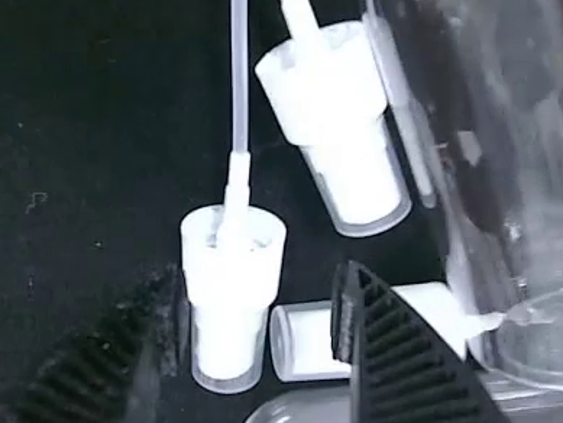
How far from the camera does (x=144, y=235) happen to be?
0.159 meters

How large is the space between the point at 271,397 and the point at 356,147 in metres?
0.078

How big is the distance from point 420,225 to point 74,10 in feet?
0.305

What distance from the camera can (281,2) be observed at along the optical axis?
5.12 inches

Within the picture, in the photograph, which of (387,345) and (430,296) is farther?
(430,296)

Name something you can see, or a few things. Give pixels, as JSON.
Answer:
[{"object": "long open bottle", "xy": [495, 113]}]

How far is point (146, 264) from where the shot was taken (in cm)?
16.2

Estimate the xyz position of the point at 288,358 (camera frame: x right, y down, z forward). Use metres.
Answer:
(0.002, 0.035, 0.155)

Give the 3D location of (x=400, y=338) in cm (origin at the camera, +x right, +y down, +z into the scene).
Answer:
(1.9, 2.1, 10.8)

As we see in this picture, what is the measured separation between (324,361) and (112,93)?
0.259 feet

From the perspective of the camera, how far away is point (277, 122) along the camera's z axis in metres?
0.149

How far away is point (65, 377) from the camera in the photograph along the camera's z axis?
9.7cm

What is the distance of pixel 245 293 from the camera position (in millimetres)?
150

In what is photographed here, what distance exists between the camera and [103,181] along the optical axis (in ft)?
0.503

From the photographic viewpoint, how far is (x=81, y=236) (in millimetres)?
158

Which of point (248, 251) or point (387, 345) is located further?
point (248, 251)

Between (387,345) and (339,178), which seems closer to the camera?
(387,345)

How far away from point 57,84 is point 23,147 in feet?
0.056
